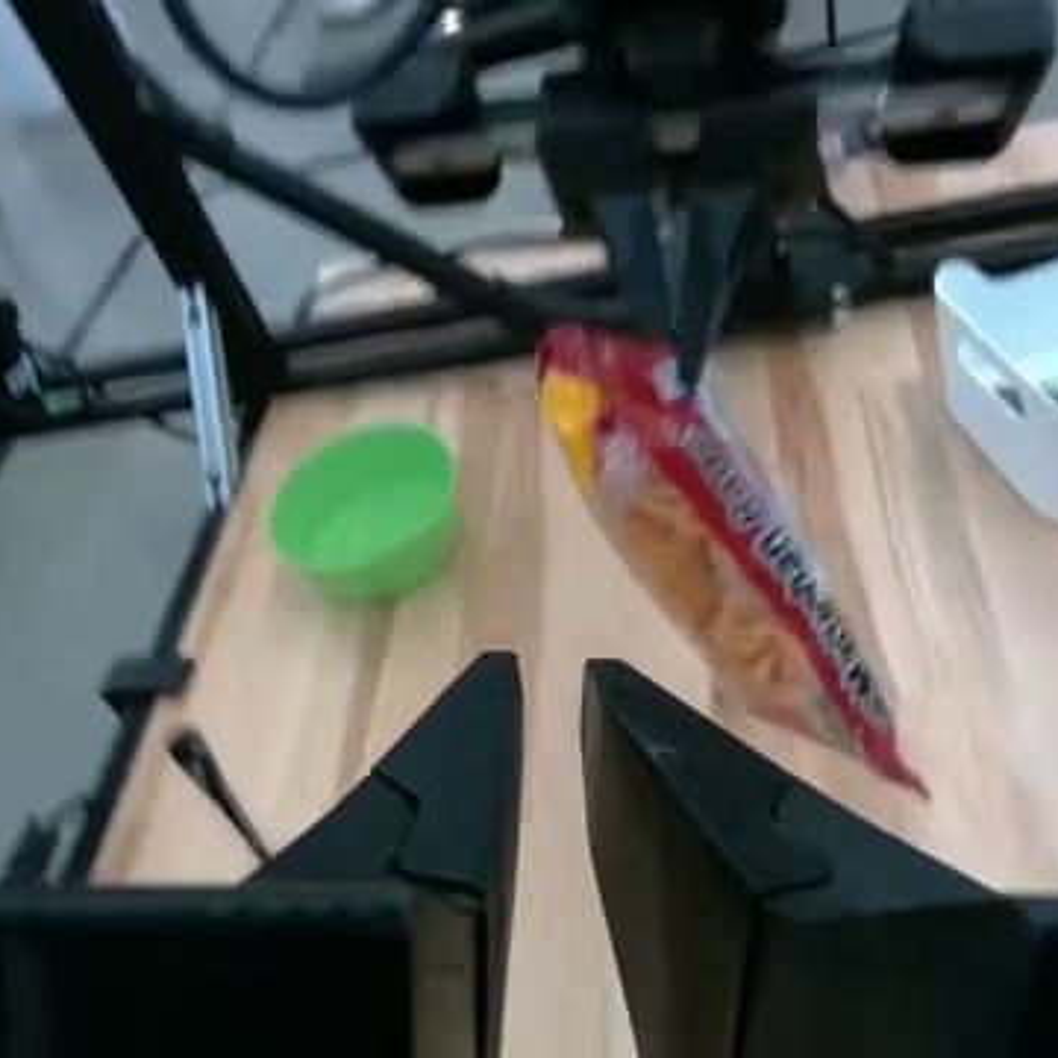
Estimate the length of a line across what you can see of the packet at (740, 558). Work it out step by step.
True span: about 3.8 cm
Edge pixels: (669, 610), (789, 524)
Apparent span = sqrt((789 - 669)^2 + (610 - 524)^2) = 148 px
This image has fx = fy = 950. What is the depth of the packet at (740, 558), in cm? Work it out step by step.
Depth = focal length * true span / apparent span = 950 * 3.8 / 148 = 24.4 cm
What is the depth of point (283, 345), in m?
0.752
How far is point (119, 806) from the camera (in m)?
0.523
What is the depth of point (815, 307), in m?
0.607
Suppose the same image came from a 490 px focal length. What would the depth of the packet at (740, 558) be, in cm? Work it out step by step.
Depth = focal length * true span / apparent span = 490 * 3.8 / 148 = 12.6 cm
